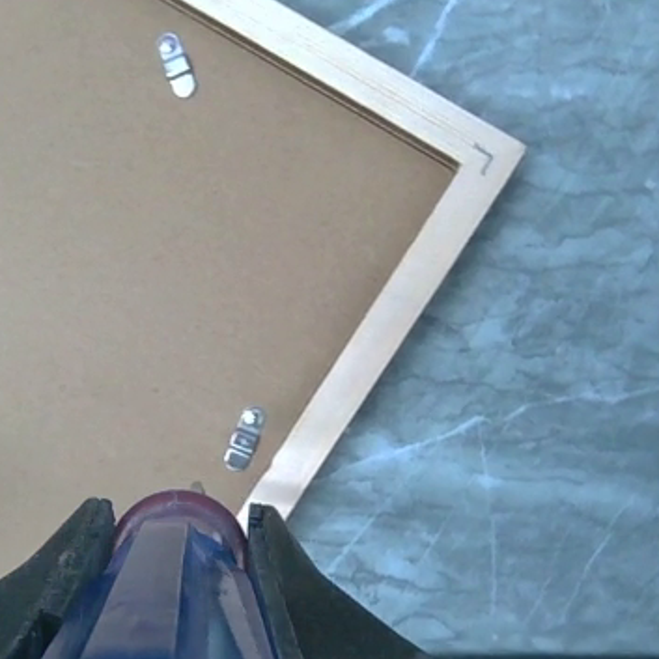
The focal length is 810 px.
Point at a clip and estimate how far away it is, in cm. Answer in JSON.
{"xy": [245, 439], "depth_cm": 28.0}
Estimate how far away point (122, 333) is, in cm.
28.6
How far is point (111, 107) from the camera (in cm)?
28.3
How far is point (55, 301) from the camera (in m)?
0.29
